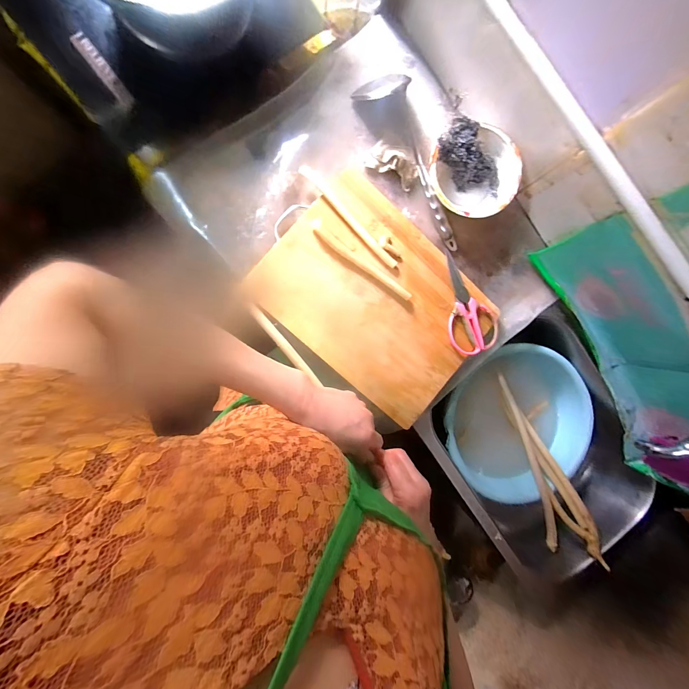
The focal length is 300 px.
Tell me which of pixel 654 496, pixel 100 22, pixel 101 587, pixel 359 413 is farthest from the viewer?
pixel 654 496

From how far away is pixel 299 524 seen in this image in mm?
196

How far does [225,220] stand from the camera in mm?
497

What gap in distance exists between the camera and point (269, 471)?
0.205 meters

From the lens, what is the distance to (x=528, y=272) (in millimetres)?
577

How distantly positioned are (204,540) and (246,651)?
0.173 feet

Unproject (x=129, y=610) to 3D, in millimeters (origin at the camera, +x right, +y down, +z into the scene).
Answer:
(-90, 112, 127)

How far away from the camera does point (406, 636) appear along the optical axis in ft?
0.660

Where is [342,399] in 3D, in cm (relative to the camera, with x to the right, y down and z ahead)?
(-0.2, 6.1, 33.1)

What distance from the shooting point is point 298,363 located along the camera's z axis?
368 mm

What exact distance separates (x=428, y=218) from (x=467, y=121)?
0.153m

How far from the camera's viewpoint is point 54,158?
3.738 ft

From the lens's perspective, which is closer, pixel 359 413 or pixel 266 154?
pixel 359 413

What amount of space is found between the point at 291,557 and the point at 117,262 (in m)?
1.872

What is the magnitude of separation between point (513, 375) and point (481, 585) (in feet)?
1.911

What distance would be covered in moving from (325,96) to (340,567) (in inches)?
25.72

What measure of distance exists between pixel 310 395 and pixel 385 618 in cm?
17.8

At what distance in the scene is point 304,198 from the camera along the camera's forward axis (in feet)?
1.702

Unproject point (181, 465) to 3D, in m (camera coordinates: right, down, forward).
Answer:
(-0.096, 0.071, 0.177)

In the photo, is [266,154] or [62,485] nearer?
[62,485]

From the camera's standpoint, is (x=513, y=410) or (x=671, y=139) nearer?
(x=671, y=139)

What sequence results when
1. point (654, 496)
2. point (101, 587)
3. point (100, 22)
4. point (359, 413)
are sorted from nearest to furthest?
point (101, 587) < point (359, 413) < point (100, 22) < point (654, 496)

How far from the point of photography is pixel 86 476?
150 mm
